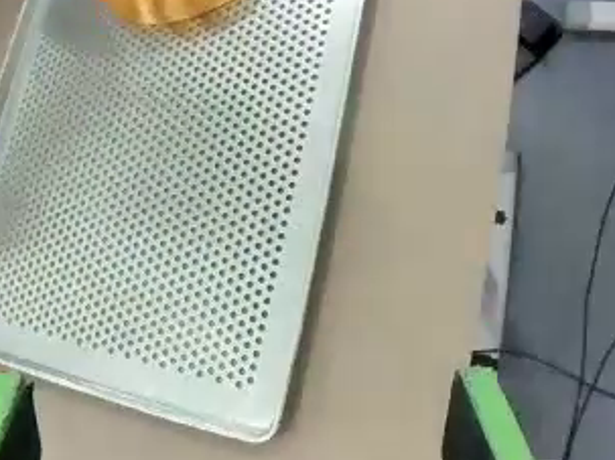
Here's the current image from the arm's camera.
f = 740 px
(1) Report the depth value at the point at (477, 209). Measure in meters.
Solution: 0.413 m
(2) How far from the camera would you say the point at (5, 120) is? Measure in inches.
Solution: 22.1 in
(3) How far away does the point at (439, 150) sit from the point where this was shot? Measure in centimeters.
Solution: 42.9 cm
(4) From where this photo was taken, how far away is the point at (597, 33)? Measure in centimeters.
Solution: 126.9 cm
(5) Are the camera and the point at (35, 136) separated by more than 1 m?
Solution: no
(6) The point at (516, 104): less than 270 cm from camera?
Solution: yes
